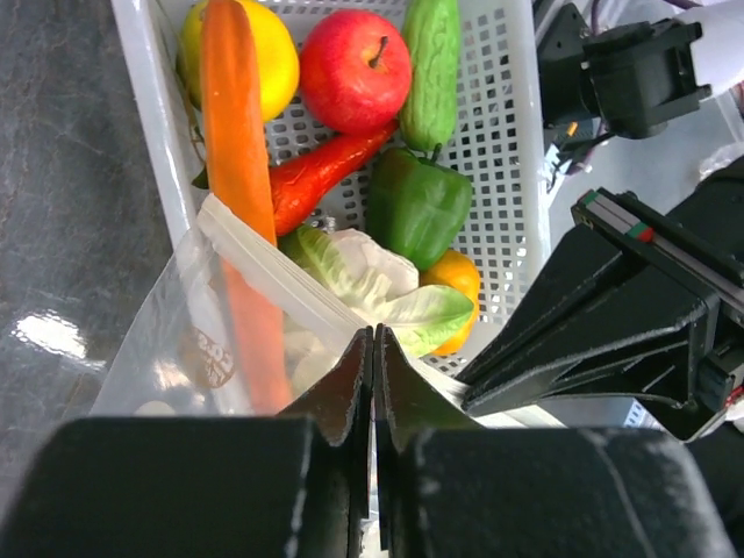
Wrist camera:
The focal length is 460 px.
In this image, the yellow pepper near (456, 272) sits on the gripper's right.
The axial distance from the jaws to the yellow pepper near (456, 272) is 16.2 cm.
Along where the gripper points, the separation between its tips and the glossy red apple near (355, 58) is 21.2 cm.
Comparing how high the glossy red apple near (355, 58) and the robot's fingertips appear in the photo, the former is higher.
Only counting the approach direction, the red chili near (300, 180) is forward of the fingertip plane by 17.3 cm.
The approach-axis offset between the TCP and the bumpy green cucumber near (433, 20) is 25.7 cm.
